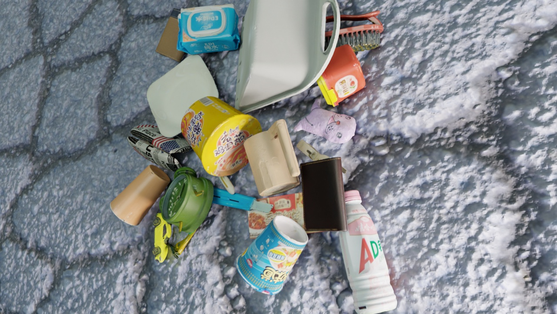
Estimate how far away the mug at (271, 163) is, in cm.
73.3
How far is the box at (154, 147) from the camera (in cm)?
89.7
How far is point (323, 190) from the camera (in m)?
0.671
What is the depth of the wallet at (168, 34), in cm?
94.4
